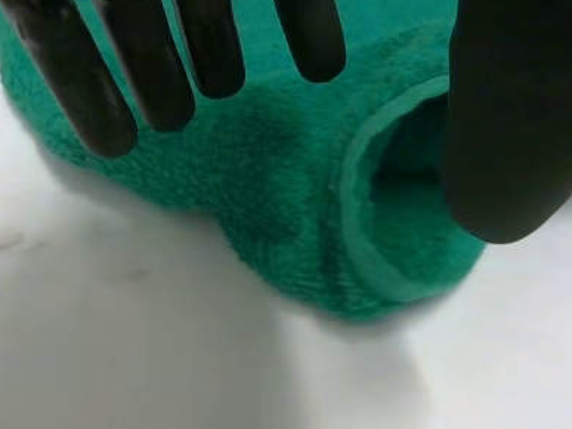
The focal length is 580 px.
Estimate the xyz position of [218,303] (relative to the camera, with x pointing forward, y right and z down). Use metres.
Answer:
(0.181, -0.021, 0.028)

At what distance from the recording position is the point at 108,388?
160mm

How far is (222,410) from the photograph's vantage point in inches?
6.13

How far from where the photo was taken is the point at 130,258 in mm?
196

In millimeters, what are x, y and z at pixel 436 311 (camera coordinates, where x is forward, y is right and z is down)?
(181, 46, 30)

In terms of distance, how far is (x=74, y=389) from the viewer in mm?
160

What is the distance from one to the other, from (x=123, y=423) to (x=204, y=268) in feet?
0.184

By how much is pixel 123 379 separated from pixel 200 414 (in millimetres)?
25

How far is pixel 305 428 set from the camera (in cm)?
15.3

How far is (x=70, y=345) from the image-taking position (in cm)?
17.0

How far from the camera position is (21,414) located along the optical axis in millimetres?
154

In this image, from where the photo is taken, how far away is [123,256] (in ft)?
0.645

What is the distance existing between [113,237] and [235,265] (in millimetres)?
46

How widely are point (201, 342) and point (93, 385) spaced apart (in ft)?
0.103
